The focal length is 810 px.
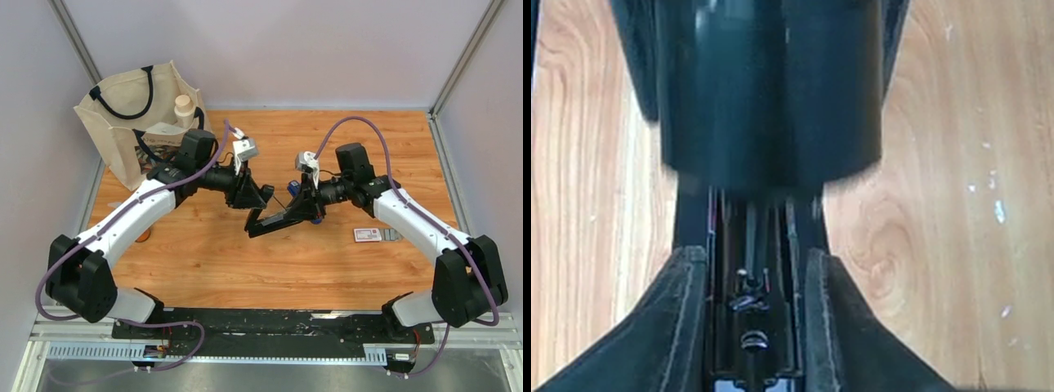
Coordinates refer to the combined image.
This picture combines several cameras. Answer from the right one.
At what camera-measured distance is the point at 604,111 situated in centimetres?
37.0

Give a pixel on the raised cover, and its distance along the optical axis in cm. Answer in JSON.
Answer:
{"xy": [770, 73], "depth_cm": 8.8}

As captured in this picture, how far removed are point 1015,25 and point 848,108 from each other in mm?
259

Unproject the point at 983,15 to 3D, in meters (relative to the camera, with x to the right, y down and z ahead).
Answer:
(0.078, -0.074, 0.334)

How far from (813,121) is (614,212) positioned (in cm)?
27.7

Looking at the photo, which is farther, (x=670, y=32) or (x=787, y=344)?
(x=787, y=344)

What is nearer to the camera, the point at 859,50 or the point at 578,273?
the point at 859,50

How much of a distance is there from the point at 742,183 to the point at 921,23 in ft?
0.873

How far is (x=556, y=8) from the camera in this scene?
395 mm

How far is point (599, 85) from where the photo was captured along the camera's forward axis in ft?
1.232

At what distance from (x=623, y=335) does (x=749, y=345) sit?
0.020 metres

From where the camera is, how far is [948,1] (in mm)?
340

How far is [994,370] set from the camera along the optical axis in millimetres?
294

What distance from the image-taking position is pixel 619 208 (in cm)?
35.4

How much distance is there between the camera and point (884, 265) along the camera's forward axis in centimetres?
31.5

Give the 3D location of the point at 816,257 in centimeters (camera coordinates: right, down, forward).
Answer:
(0.4, 1.0, 13.5)

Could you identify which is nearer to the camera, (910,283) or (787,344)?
(787,344)

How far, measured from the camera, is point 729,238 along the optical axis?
0.129 meters
